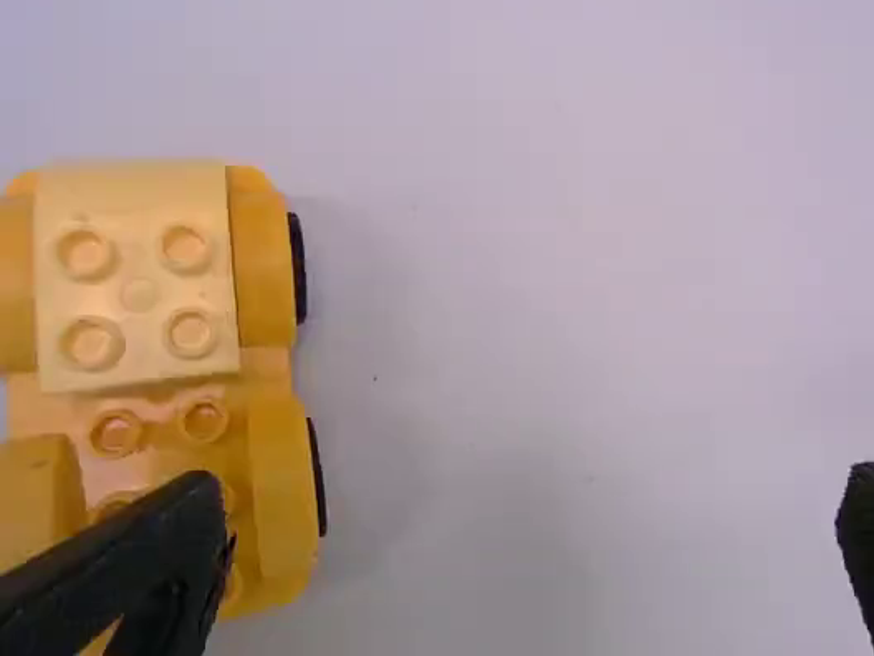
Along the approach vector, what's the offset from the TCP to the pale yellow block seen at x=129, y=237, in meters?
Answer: 0.039
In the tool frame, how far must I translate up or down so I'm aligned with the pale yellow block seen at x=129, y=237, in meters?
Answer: up by 0.026
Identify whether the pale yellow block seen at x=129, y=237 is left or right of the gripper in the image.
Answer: left
